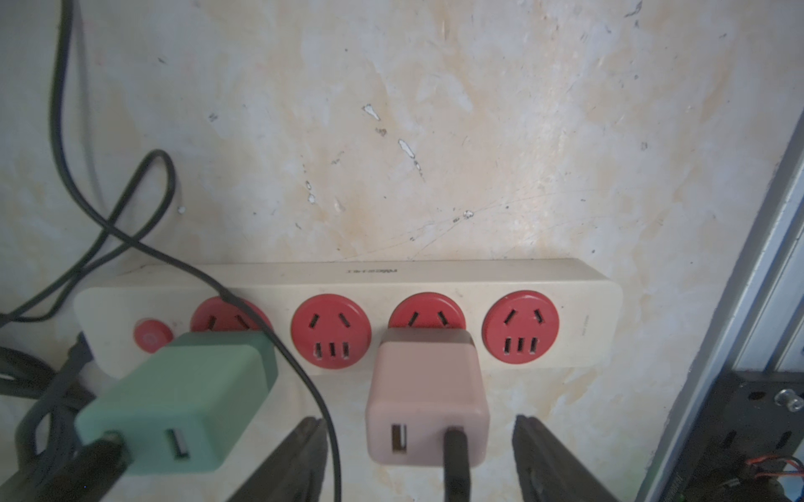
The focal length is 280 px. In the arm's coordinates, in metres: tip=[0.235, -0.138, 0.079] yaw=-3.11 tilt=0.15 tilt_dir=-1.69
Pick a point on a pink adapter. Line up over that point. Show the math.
Pink adapter: pixel (425, 394)
Spot straight below the gripper: (411, 423)
Error right in the image ≈ 0.005 m
Error up in the image ≈ 0.012 m
Image right, in the arm's axes = (cos(yaw), sin(yaw)) = (cos(-3.11), sin(-3.11)) = (-1.000, -0.032)
Image up, in the arm's axes = (-sin(yaw), cos(yaw)) = (0.032, -1.000)
Move = error right · image right + error up · image up = 0.005 · (-1.000, -0.032) + 0.012 · (0.032, -1.000) = (-0.005, -0.012) m
New position = tip + move = (0.235, -0.138) + (-0.005, -0.012) = (0.230, -0.150) m
Distance to move = √((-0.005)² + (-0.012)²) = 0.013 m
Already lined up (within 0.02 m)? 0.013 < 0.02, so yes
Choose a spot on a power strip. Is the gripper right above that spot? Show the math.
Power strip: pixel (157, 293)
Spot straight below the gripper: (411, 423)
Error right in the image ≈ -0.104 m
Error up in the image ≈ 0.031 m
Image right, in the arm's axes = (cos(yaw), sin(yaw)) = (cos(-3.11), sin(-3.11)) = (-1.000, -0.032)
Image up, in the arm's axes = (-sin(yaw), cos(yaw)) = (0.032, -1.000)
Move = error right · image right + error up · image up = -0.104 · (-1.000, -0.032) + 0.031 · (0.032, -1.000) = (0.105, -0.028) m
New position = tip + move = (0.235, -0.138) + (0.105, -0.028) = (0.340, -0.166) m
Distance to move = √(0.105² + (-0.028)²) = 0.109 m
Lined up (within 0.02 m)? 0.109 ≥ 0.02, so no
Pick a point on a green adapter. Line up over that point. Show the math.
Green adapter: pixel (180, 410)
Spot straight below the gripper: (411, 423)
Error right in the image ≈ -0.068 m
Error up in the image ≈ 0.015 m
Image right, in the arm's axes = (cos(yaw), sin(yaw)) = (cos(-3.11), sin(-3.11)) = (-1.000, -0.032)
Image up, in the arm's axes = (-sin(yaw), cos(yaw)) = (0.032, -1.000)
Move = error right · image right + error up · image up = -0.068 · (-1.000, -0.032) + 0.015 · (0.032, -1.000) = (0.068, -0.013) m
New position = tip + move = (0.235, -0.138) + (0.068, -0.013) = (0.303, -0.151) m
Distance to move = √(0.068² + (-0.013)²) = 0.069 m
Already lined up (within 0.02 m)? 0.069 ≥ 0.02, so no
